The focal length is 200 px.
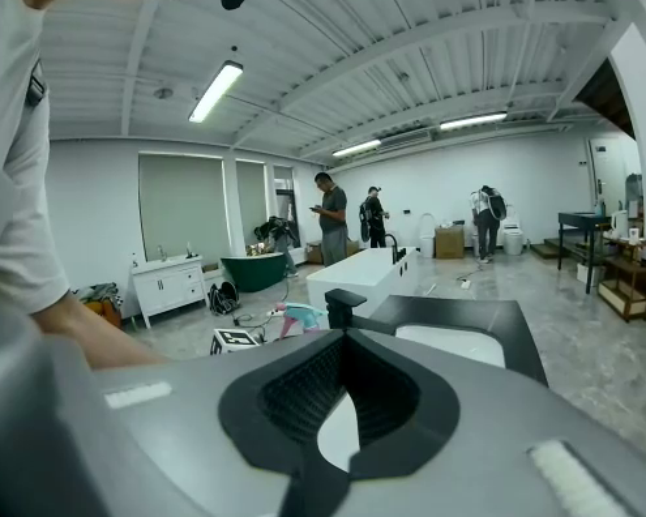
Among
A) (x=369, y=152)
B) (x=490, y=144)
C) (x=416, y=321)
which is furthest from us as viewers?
(x=369, y=152)

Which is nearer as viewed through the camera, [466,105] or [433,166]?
[466,105]

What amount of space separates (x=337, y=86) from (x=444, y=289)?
3.19 m

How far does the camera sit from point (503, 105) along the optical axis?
6.541ft

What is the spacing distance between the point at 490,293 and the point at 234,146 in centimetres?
487.5

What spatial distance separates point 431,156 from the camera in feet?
12.67

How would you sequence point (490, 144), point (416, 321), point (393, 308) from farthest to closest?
point (490, 144) > point (393, 308) > point (416, 321)

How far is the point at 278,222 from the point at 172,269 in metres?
2.03

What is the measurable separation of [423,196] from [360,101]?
2759mm

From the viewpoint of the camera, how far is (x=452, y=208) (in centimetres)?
389.2

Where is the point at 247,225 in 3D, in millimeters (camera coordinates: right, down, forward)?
(-1666, -702, 4191)

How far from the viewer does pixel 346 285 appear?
5.263 feet

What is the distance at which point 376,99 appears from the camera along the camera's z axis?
8.127 feet

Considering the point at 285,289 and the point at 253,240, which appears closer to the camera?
the point at 285,289

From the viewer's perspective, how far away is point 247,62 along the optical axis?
1506mm

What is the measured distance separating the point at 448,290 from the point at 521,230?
115.11 inches

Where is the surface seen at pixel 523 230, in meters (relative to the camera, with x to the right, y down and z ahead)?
(4.335, -0.493, 2.974)

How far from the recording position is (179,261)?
2.64 m

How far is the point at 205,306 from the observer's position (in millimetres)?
3030

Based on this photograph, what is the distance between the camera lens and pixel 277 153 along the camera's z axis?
414.2 cm

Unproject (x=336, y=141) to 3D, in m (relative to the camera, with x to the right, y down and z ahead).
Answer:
(0.238, -2.521, 3.810)

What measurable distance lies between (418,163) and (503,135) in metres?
2.06

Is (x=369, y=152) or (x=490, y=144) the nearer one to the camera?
(x=490, y=144)
